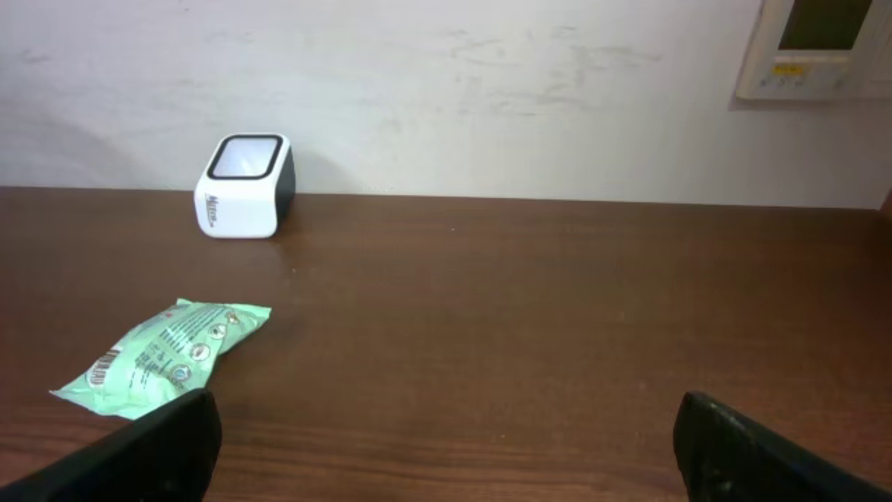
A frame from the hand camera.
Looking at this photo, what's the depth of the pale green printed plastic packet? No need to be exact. 268 mm, roughly.
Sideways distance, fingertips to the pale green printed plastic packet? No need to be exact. From here, 171 mm left.
